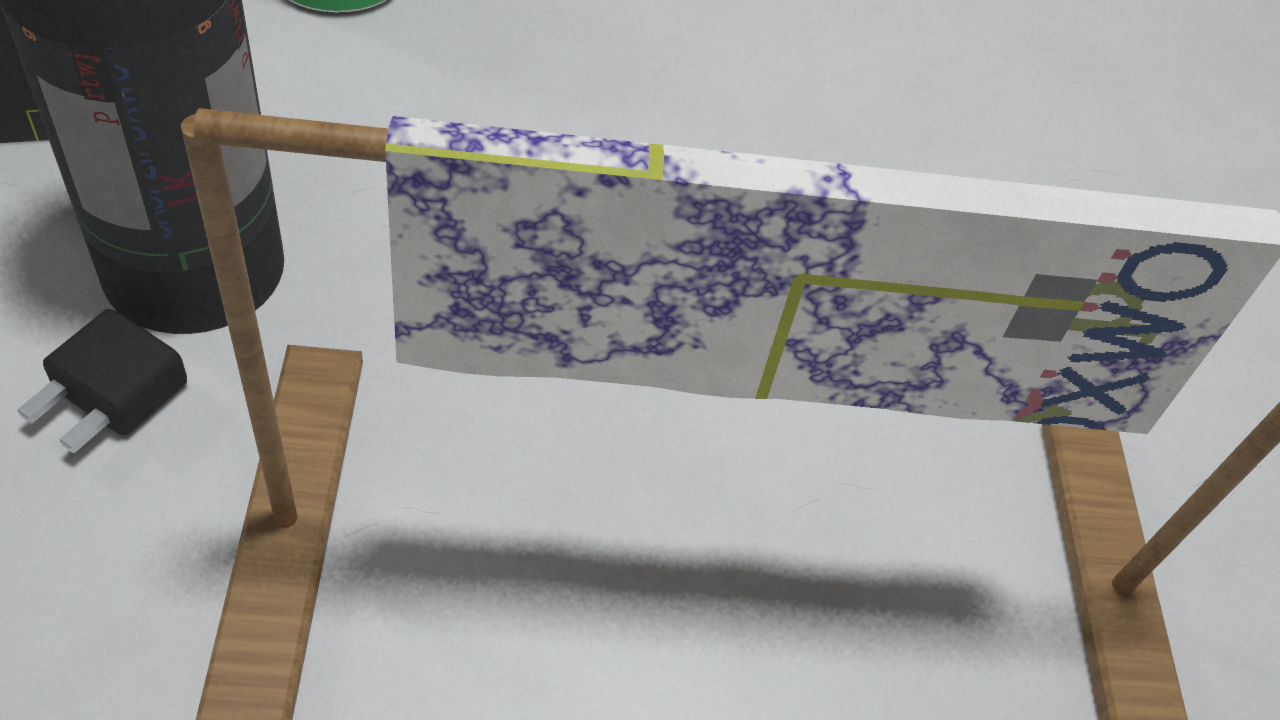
Looking at this photo, is the spot at pixel (814, 433) farther from the camera than the spot at pixel (339, 717)? Answer yes or no. Answer: yes
Judging from the image, how far is the plug at (108, 377) from the spot at pixel (339, 717)? Roughly is fine. Answer: approximately 158 mm
distance camera the plug at (108, 377)
Roughly is fine. Answer: approximately 474 mm
The spot at pixel (274, 588) is how far from the camera? Roughly is fine. Answer: approximately 443 mm
